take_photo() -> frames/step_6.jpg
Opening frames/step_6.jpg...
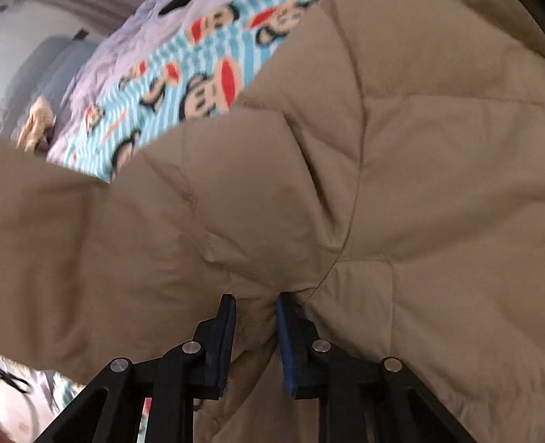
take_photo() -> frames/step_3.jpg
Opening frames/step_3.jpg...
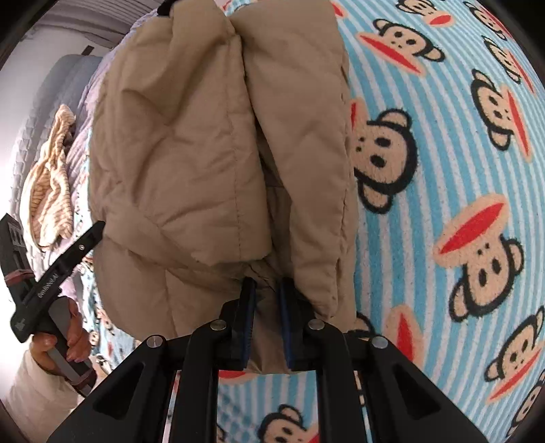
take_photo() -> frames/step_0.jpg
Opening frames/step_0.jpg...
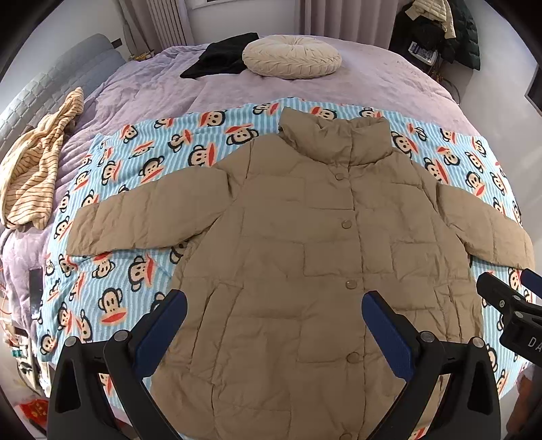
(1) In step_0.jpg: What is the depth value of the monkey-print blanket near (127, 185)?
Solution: Measured from the camera, the monkey-print blanket near (127, 185) is 42.9 cm away.
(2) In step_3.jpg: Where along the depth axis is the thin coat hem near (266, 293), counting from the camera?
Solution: The z-distance from the camera to the thin coat hem near (266, 293) is 11.5 cm.
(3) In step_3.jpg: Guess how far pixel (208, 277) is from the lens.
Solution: The range from the camera to pixel (208, 277) is 11.7 cm.
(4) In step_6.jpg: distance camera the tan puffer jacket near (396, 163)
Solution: Measured from the camera, the tan puffer jacket near (396, 163) is 7.9 cm away.
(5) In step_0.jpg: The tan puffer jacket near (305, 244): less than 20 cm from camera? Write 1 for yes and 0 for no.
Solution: 0
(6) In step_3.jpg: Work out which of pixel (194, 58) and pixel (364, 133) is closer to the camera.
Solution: For pixel (194, 58) versus pixel (364, 133), closer to the camera is pixel (194, 58).
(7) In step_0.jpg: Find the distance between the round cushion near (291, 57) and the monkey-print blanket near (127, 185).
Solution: The vector from the round cushion near (291, 57) to the monkey-print blanket near (127, 185) has a length of 61.8 cm.
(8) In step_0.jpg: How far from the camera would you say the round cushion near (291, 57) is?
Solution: The range from the camera to the round cushion near (291, 57) is 49.7 cm.
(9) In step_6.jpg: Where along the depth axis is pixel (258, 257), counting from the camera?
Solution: Pixel (258, 257) has a depth from the camera of 10.3 cm.
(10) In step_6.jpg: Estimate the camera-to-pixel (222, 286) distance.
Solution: Pixel (222, 286) sits 10.6 cm from the camera.
